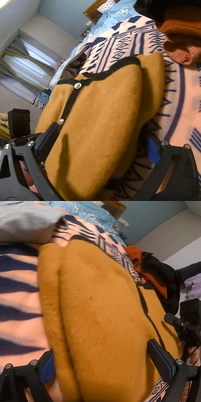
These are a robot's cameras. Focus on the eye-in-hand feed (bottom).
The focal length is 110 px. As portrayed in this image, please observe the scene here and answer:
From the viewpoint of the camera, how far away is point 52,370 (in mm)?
75

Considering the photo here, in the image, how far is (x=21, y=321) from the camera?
0.09 metres

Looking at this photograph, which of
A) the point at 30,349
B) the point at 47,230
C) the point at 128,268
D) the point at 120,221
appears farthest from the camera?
the point at 120,221

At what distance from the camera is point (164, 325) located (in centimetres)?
17.4

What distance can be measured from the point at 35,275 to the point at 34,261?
0.03 metres

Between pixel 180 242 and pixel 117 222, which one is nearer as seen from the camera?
pixel 180 242

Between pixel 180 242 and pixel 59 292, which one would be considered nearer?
pixel 59 292

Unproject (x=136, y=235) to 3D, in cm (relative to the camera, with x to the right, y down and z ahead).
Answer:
(81.1, -160.0, 203.2)

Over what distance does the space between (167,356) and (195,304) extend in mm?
187

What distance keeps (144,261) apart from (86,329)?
37.0 cm

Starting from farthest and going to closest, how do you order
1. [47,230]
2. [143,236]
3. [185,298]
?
[143,236] → [185,298] → [47,230]

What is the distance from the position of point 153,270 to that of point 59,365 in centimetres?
40.2

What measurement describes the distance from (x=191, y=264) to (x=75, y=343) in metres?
1.93

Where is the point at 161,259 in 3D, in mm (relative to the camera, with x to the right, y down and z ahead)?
(1139, -823, 1632)

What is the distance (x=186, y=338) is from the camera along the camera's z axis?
15.5 centimetres

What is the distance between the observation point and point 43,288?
4.22 inches

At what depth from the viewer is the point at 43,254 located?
0.390 feet

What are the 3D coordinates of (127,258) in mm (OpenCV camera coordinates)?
(108, -177, 394)

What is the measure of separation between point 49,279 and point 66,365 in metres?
0.09

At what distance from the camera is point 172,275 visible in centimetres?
37.4

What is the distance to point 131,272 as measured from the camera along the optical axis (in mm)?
335

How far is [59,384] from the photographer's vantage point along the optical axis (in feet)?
0.25

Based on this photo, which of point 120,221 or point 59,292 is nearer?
point 59,292
